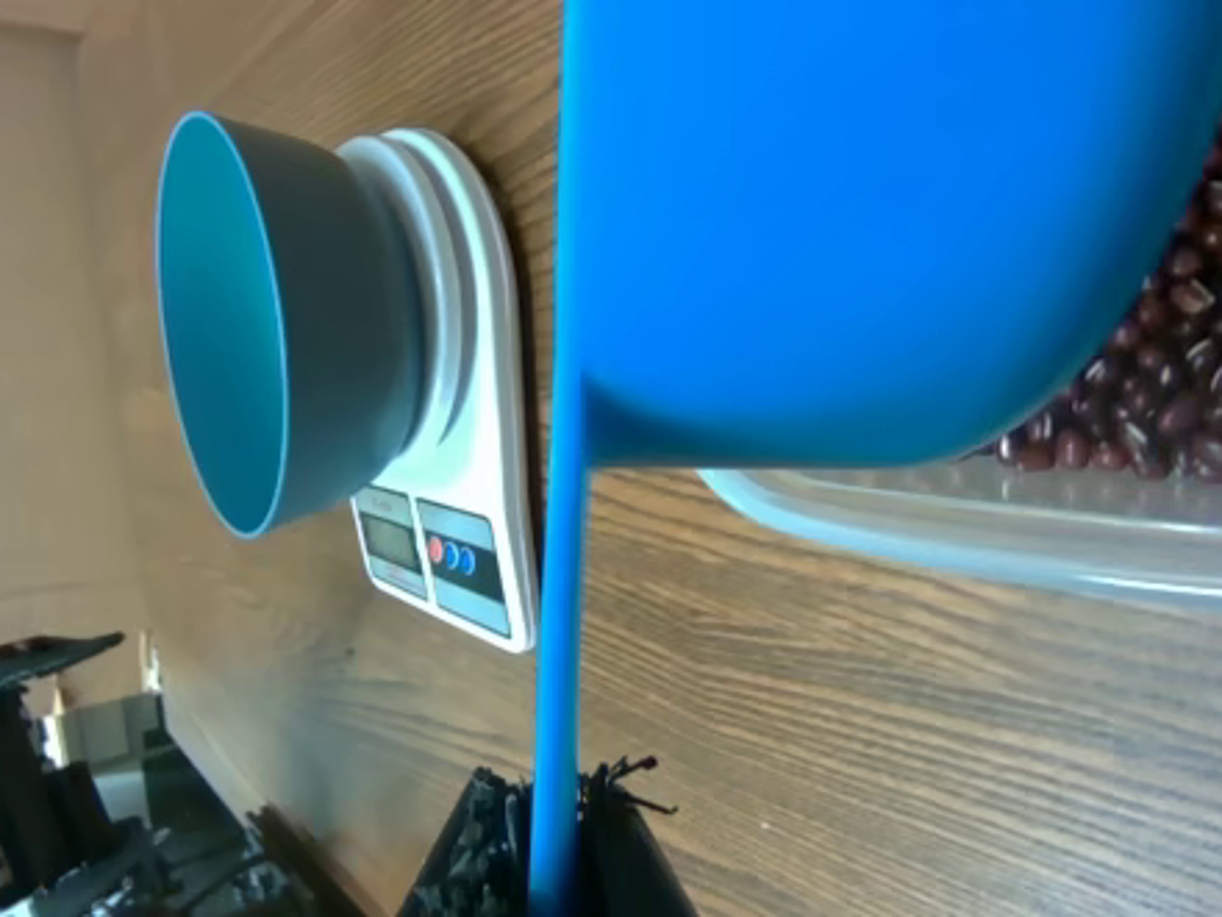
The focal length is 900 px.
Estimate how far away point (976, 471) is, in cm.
18.5
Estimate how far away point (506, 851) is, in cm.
7.3
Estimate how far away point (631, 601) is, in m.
0.34
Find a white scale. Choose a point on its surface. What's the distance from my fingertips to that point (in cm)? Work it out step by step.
Where the fingertips would meet: pixel (570, 827), depth: about 9.5 cm
White scale: pixel (442, 512), depth: about 40.1 cm
Ahead = object depth - fingertip depth = 40.1 - 9.5 = 30.6 cm
Right of the fingertips: about -5.7 cm
Down from the fingertips: about -2.8 cm
Total distance = sqrt(ahead^2 + right^2 + down^2) = sqrt(30.6^2 + (-5.7)^2 + (-2.8)^2) = 31.3 cm
